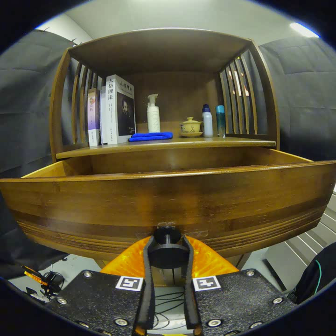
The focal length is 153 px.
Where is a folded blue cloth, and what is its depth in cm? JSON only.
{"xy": [150, 136], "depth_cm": 48.1}
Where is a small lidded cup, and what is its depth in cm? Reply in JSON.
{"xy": [191, 127], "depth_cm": 49.9}
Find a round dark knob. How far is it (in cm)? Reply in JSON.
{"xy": [167, 252], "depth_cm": 10.8}
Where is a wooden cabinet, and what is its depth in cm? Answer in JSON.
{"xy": [164, 60], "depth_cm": 43.2}
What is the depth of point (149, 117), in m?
0.510
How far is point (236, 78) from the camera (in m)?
0.410
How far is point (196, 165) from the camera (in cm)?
43.3
